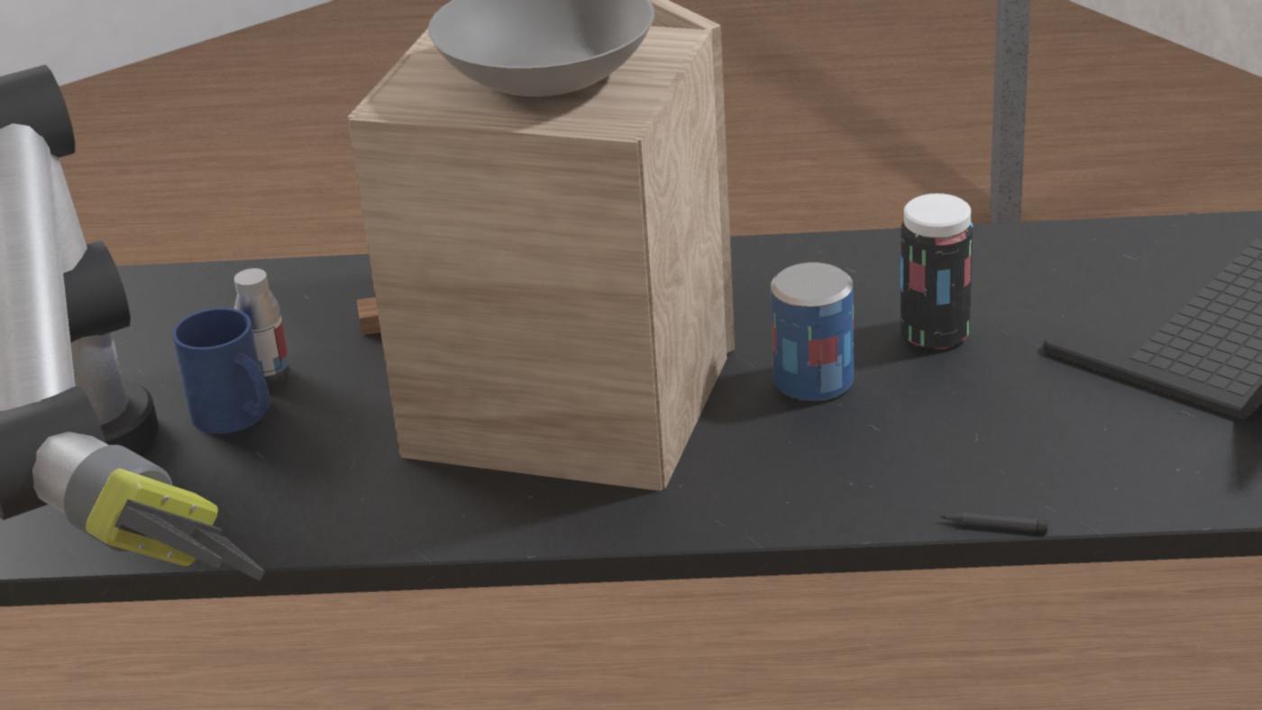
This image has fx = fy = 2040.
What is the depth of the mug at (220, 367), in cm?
192.6
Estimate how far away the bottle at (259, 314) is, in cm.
202.3
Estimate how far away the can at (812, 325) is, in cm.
186.3
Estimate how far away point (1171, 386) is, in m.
1.84
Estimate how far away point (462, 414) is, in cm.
179.6
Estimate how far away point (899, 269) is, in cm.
206.6
